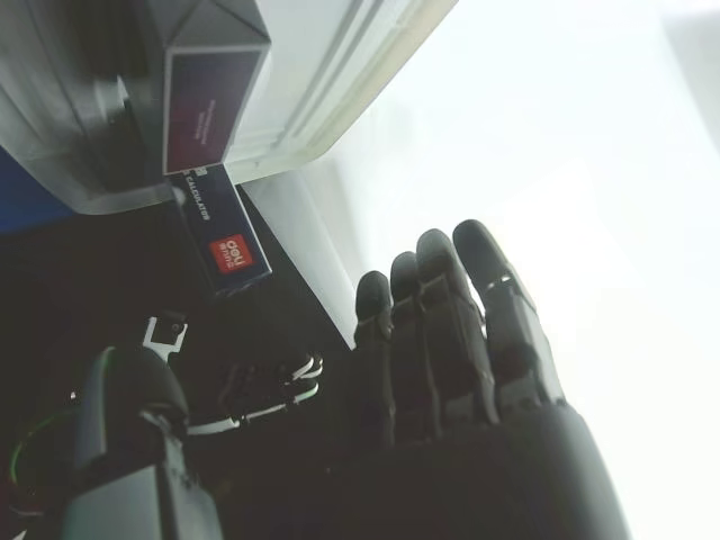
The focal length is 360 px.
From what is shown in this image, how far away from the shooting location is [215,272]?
9.20 inches

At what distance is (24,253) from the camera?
350 mm

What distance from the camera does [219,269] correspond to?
0.235m

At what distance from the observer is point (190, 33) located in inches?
4.63

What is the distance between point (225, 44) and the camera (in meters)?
0.123
